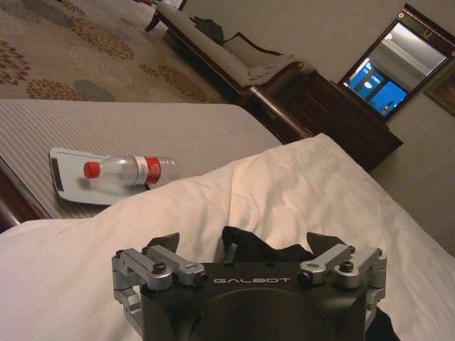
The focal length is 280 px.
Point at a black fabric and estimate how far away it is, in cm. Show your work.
Pixel: (207, 26)
Edge pixels: (195, 16), (223, 38)
Size in pixels = √((223 − 195)² + (38 − 16)²) = 36 px
Real size ≈ 45.4 cm
Depth = focal length × real size ÷ size in pixels = 280 × 45.4 ÷ 36 = 353.1 cm
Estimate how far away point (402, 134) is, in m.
3.08
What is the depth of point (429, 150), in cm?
301.4
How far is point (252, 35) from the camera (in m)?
3.50
